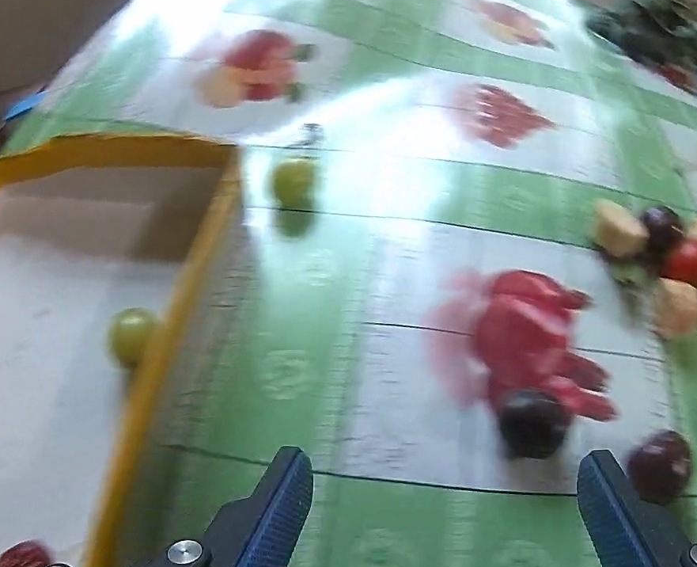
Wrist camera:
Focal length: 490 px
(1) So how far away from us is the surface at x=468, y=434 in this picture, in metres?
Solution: It's about 0.174 m away.
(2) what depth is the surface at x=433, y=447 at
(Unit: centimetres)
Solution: Somewhere near 17.1 cm.
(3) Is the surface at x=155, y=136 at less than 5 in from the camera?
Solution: no
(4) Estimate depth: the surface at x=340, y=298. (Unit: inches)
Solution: The camera is 8.6 in from the surface at x=340, y=298.
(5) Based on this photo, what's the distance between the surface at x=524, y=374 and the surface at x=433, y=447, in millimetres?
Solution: 52 mm or so.
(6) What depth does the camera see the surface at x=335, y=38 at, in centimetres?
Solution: Depth: 36.4 cm.
